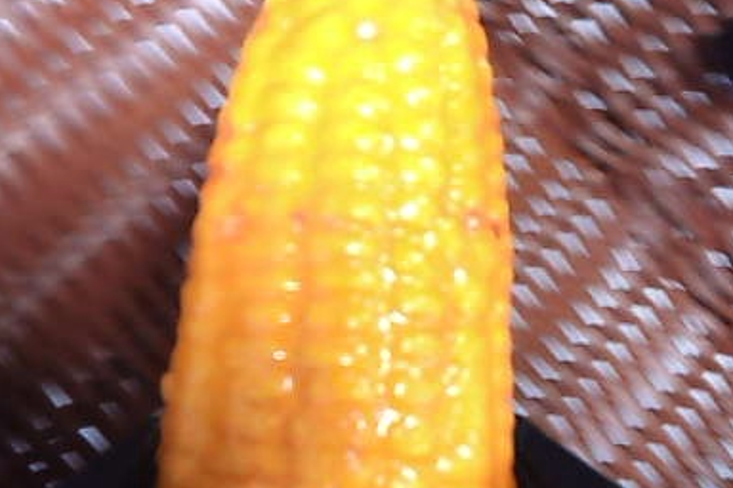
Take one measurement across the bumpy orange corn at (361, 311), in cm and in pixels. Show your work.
True size: about 4.2 cm
Opposite edges: (181, 309), (510, 314)
Size in pixels = sqrt((510 - 181)^2 + (314 - 309)^2) = 329 px
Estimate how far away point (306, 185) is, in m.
0.101
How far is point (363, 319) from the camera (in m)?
0.097
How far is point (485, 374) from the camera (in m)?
0.105
